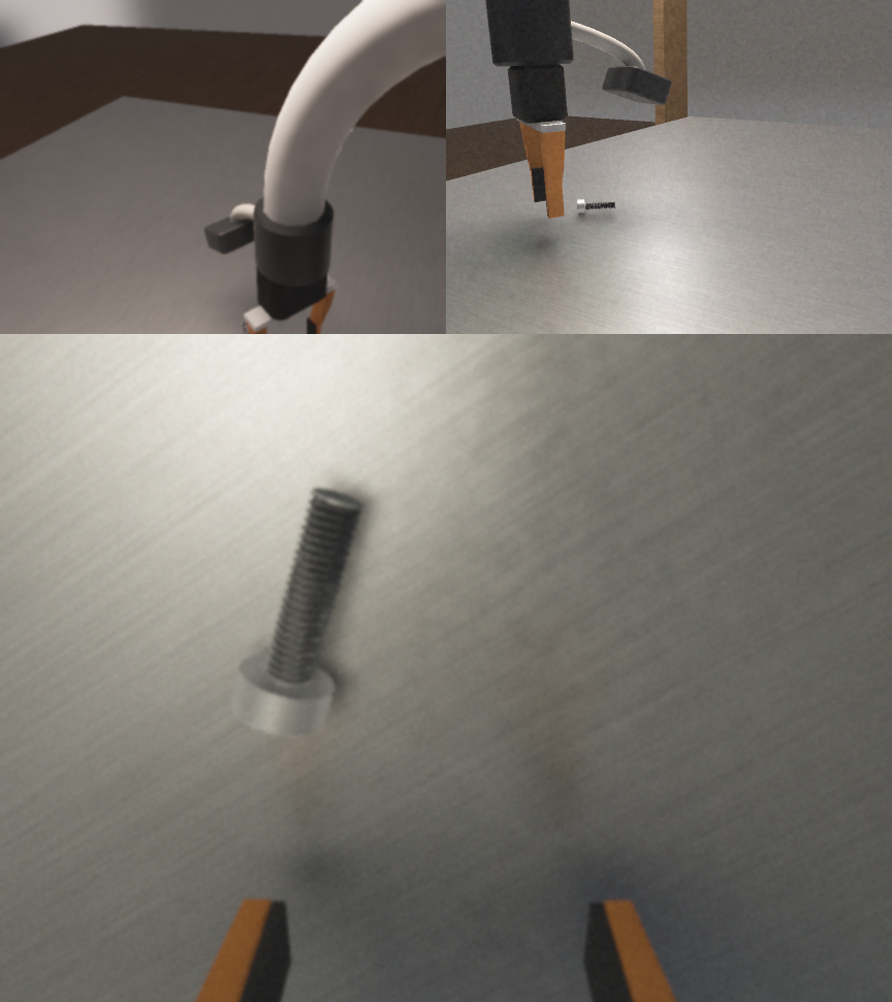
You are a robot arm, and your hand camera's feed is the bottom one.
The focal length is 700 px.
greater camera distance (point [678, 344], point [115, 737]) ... Point [115, 737].
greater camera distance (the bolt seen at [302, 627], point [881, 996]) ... Point [881, 996].
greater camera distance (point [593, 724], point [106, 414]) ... Point [593, 724].
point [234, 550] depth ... 0.11 m.
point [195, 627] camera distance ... 0.12 m.
